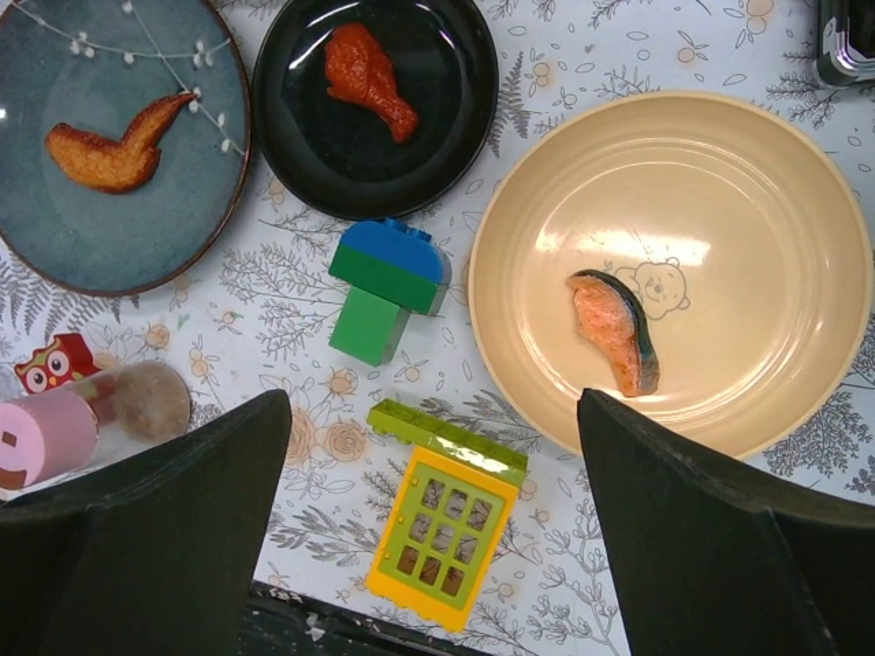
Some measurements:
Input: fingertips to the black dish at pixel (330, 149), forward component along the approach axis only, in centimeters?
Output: 21.8 cm
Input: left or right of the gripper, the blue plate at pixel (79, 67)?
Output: left
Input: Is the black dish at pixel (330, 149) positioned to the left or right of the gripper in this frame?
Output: left
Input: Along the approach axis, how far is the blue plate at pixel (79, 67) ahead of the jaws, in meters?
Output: 0.285 m
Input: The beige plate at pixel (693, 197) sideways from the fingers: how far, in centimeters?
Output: right: 14.1 cm
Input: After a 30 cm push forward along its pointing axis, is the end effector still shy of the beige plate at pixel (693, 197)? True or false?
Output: false
